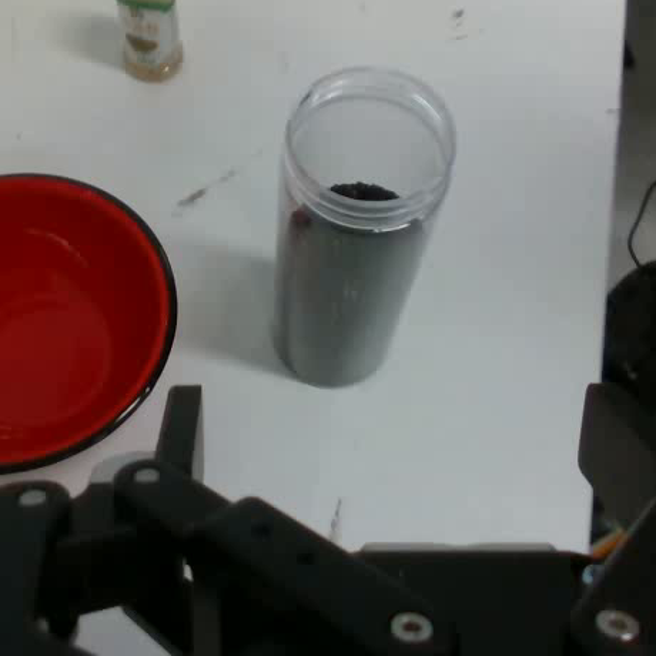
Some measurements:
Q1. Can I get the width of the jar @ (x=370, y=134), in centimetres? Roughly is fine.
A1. 6 centimetres.

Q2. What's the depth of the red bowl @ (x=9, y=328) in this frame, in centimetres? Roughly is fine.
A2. 47 centimetres.

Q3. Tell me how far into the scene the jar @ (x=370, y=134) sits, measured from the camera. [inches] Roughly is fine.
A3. 13 inches.

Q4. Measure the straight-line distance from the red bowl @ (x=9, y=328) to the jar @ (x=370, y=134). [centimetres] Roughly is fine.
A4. 24 centimetres.

